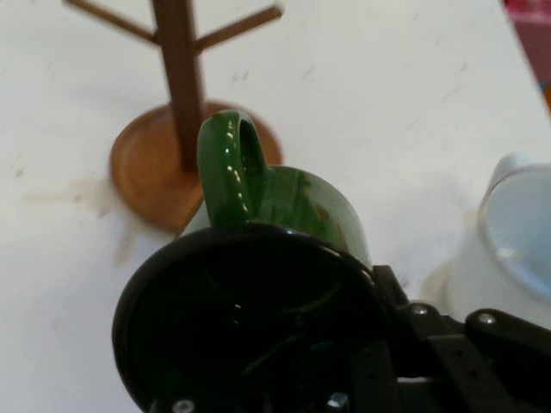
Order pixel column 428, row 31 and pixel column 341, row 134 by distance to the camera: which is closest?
Pixel column 341, row 134
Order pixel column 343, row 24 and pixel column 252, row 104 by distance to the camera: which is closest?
Pixel column 252, row 104
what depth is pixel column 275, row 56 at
558mm
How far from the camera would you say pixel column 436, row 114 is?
506mm
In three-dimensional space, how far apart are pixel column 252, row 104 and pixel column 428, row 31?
229mm
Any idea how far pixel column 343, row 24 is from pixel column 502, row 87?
185mm
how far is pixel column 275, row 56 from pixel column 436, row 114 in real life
178mm
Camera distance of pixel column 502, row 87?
530mm
